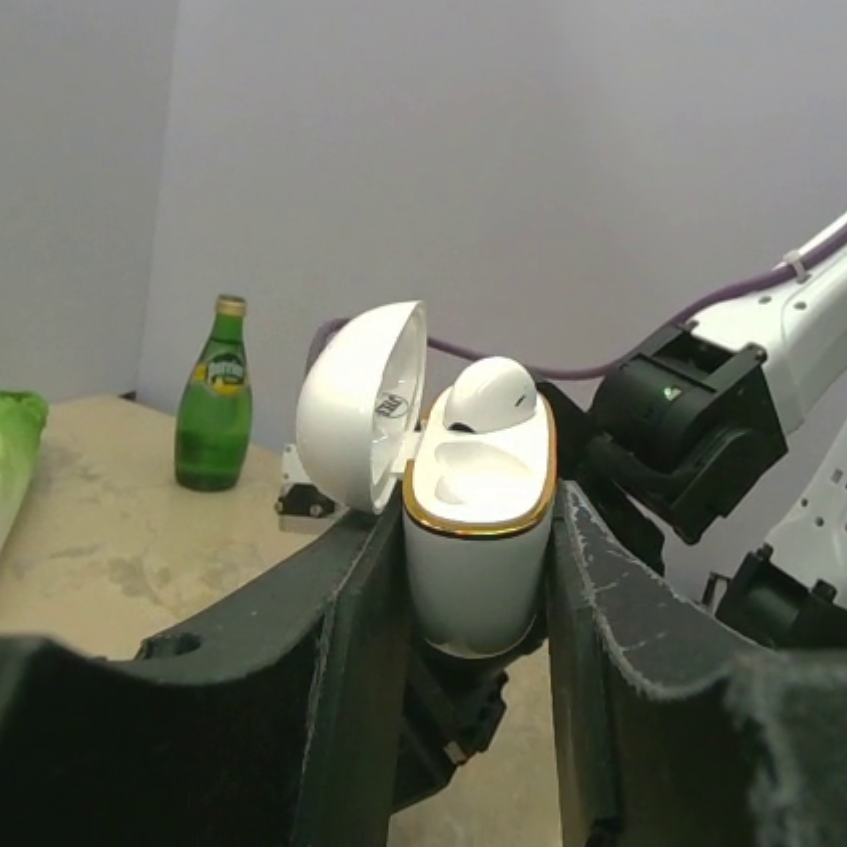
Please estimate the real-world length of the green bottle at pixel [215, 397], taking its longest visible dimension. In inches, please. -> Approx. 6.4 in
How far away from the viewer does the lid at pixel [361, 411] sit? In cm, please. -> Approx. 11.0 cm
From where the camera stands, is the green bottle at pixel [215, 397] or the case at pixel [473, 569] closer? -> The case
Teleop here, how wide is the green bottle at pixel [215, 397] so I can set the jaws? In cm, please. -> Approx. 6.1 cm
